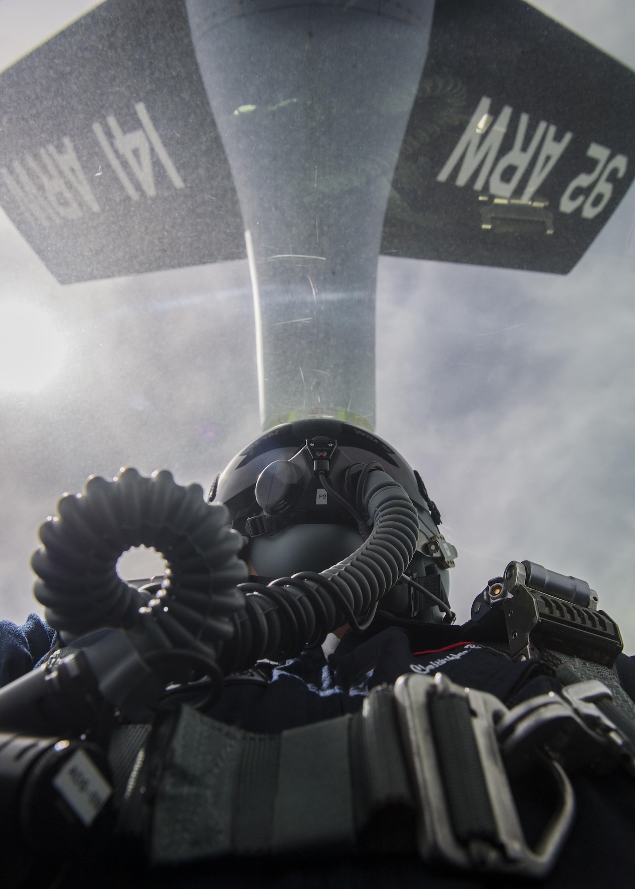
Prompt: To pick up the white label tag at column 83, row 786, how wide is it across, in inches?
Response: Around 0.7 in.

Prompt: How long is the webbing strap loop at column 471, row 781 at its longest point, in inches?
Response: Around 3.5 in.

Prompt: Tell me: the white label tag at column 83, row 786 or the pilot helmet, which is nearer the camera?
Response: The white label tag.

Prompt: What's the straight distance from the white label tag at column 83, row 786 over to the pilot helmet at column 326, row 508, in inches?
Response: Around 16.0 in.

